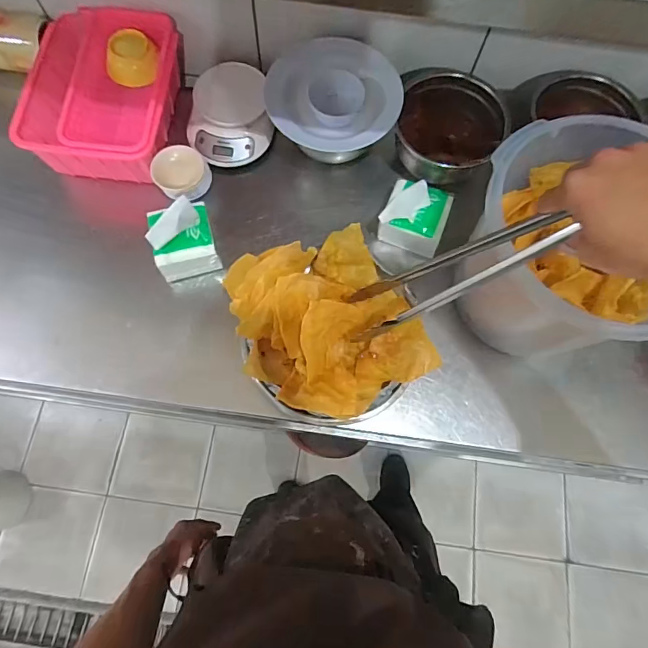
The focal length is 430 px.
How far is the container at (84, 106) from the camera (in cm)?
74.9
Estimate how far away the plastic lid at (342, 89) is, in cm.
70.9
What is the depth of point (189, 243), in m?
0.636
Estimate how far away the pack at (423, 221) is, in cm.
70.3
